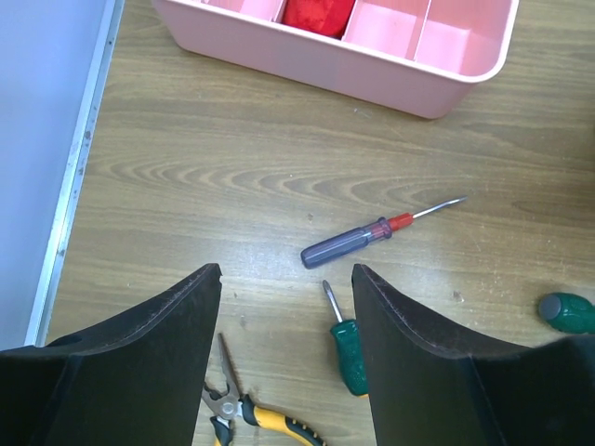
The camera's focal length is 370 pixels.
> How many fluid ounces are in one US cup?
Eight fluid ounces.
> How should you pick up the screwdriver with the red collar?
Grip it around the handle.
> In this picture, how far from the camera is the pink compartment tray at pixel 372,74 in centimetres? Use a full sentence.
The pink compartment tray at pixel 372,74 appears at a camera distance of 30.2 centimetres.
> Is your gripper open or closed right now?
It's open.
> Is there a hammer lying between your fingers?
No, I don't see a hammer between my fingers.
